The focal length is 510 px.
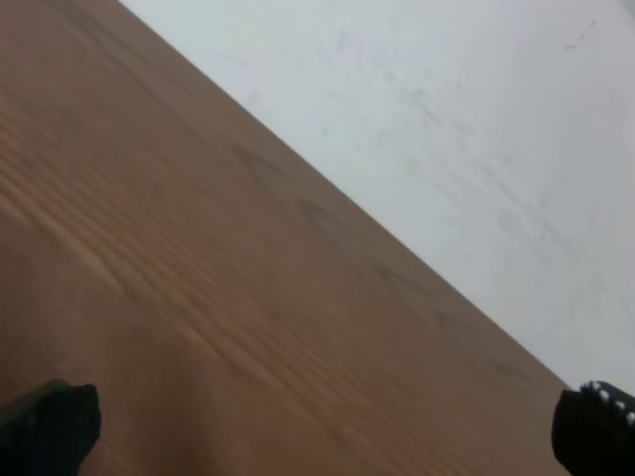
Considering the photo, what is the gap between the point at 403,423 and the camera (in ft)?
1.318

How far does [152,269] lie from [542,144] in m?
0.455

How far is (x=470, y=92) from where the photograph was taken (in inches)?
21.87

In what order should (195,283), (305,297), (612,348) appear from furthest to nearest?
(612,348) > (305,297) > (195,283)

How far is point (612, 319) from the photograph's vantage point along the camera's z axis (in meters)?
0.669

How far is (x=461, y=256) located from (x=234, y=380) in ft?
1.357

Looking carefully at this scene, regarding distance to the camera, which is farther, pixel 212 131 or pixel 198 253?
pixel 212 131

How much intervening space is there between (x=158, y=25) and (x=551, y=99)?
17.45 inches

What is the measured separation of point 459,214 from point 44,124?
1.499 ft

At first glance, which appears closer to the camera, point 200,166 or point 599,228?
point 200,166

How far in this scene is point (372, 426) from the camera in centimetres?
37.4

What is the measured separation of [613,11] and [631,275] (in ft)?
1.064

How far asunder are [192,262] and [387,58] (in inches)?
13.00

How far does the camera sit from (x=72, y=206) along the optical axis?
12.55 inches

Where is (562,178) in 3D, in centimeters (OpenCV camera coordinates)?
(28.8, -7.0, 58.7)

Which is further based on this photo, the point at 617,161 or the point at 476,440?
the point at 617,161

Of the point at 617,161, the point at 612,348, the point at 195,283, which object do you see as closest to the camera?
the point at 195,283

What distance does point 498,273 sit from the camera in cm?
65.5

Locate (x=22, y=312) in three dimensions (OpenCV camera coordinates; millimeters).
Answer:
(-145, 37, 251)

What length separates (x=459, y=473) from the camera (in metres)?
0.409

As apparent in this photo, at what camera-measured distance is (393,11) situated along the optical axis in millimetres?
528

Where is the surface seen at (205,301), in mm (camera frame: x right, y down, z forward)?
(-75, 43, 344)

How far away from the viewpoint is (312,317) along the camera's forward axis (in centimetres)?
41.4
